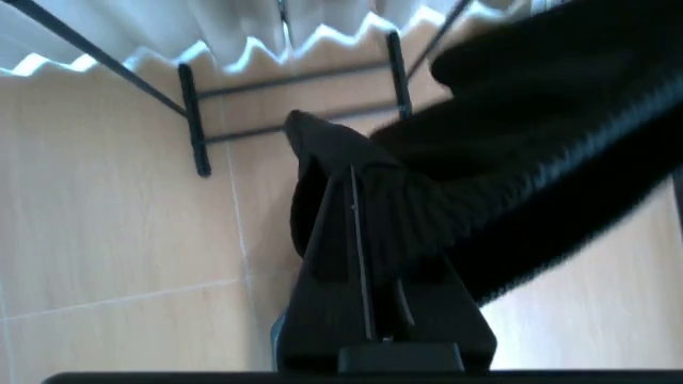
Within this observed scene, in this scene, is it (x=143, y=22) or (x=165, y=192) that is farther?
(x=165, y=192)

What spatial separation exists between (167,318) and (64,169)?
639 millimetres

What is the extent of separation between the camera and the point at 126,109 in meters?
1.271

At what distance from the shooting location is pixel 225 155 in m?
1.272

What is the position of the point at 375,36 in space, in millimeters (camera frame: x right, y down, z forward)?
(146, -588, 1326)

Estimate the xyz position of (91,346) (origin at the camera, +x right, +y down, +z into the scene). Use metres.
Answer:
(-0.832, 0.525, 1.187)

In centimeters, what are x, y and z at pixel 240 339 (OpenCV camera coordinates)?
(-33.6, 52.0, 123.3)

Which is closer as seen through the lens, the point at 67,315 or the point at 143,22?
the point at 143,22

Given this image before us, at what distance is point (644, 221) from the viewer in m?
1.354

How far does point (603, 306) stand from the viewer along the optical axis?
1328mm

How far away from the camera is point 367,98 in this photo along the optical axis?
4.301 feet

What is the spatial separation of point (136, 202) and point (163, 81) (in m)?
0.449

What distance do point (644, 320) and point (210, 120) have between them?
5.928 ft

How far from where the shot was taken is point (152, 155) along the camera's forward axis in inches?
49.50

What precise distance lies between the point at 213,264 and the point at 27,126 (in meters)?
0.831

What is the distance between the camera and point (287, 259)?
4.141ft

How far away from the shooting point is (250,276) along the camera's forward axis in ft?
4.099

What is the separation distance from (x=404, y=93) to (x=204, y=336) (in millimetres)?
1124

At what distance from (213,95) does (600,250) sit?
5.164 feet

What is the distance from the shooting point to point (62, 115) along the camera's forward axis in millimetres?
1260

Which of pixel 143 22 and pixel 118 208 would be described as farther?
pixel 118 208
